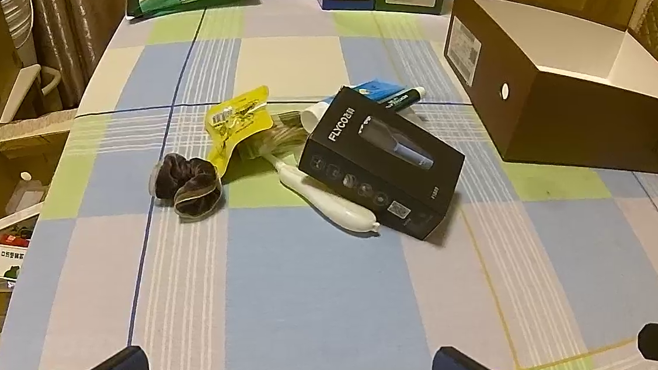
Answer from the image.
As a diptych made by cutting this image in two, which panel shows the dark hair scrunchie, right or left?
left
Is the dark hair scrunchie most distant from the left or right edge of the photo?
right
